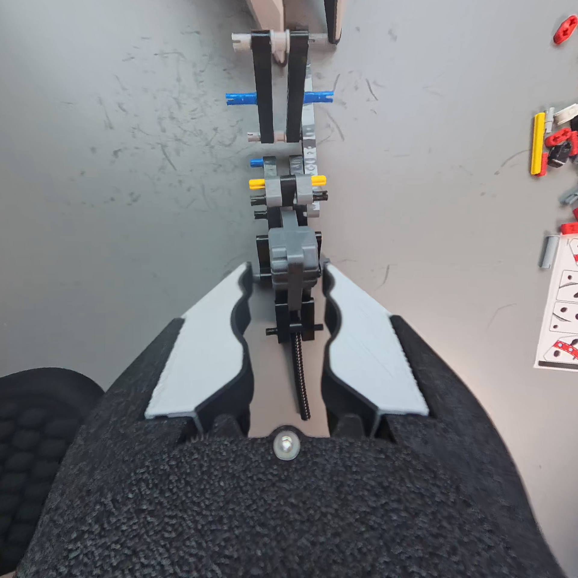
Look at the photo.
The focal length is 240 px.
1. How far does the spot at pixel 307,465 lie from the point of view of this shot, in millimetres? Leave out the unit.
49
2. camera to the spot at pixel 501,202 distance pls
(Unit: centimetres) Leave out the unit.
17.5
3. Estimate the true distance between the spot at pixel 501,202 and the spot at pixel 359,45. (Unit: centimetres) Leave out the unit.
14.5
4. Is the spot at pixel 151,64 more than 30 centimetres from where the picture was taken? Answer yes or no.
no
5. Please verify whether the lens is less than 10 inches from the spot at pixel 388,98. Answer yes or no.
yes
